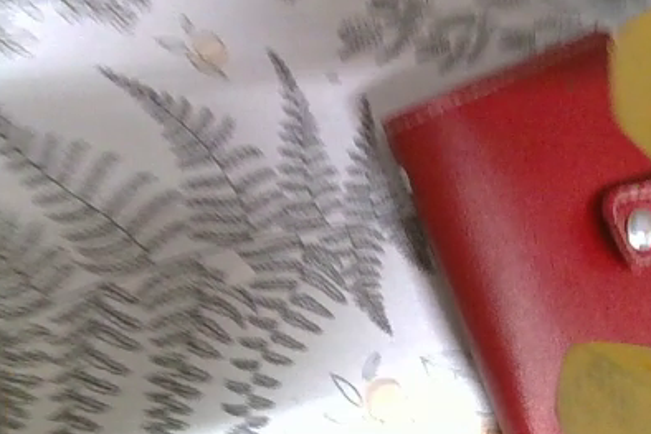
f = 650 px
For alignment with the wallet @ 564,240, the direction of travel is right.
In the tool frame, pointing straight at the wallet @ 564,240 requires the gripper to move down.
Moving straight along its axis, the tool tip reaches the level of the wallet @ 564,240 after 62 millimetres.
